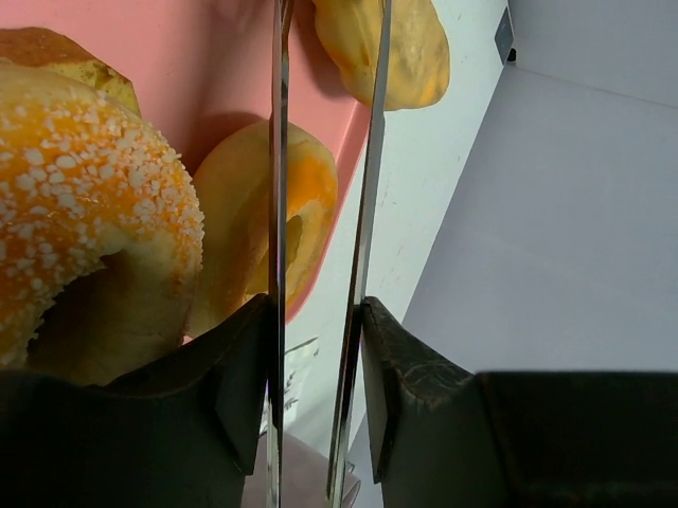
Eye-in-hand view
- which is deeper the spot at pixel x=238, y=446 or the spot at pixel x=162, y=131
= spot at pixel x=162, y=131
- what is distance of the spot at pixel x=204, y=361 to the camera
Give it in inches. Leave out the unit.
= 3.4
- I'm trying to tell which is farther from the camera, the spot at pixel x=111, y=89 or the spot at pixel x=509, y=78.
= spot at pixel x=509, y=78
- In three-dimensional space, how far apart are the spot at pixel x=111, y=89 and the spot at pixel x=300, y=255 (inches)? Leave out the unit.
= 4.2
- Judge whether the spot at pixel x=126, y=126 lies more than 1.3 inches away from the camera. Write 1 for yes and 0 for no.
= 1
- How far does the camera sit from the spot at pixel x=300, y=255 (inches)? Leave out the unit.
= 7.5
